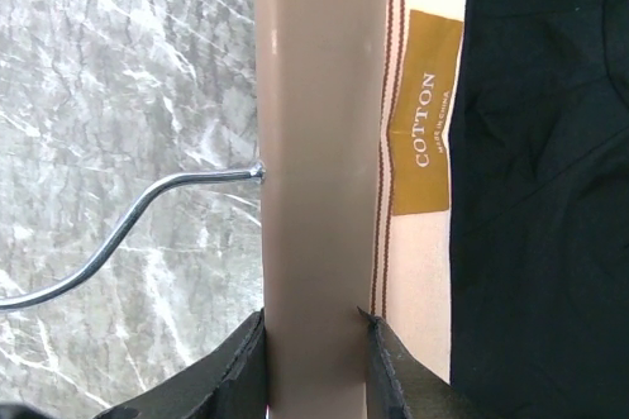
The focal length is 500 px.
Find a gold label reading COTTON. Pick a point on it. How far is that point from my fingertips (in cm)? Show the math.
Where the fingertips would meet: pixel (321, 325), depth ≈ 14.9 cm
Gold label reading COTTON: pixel (427, 118), depth ≈ 14.8 cm
Ahead = object depth − fingertip depth = 14.8 − 14.9 = -0.1 cm
Right of the fingertips ≈ 3.1 cm
Down from the fingertips ≈ -6.2 cm
Straight-line distance = √(ahead² + right² + down²) = √((-0.1)² + 3.1² + (-6.2)²) = 6.9 cm
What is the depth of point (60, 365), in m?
0.272
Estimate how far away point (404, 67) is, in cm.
13.5
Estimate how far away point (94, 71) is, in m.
0.253
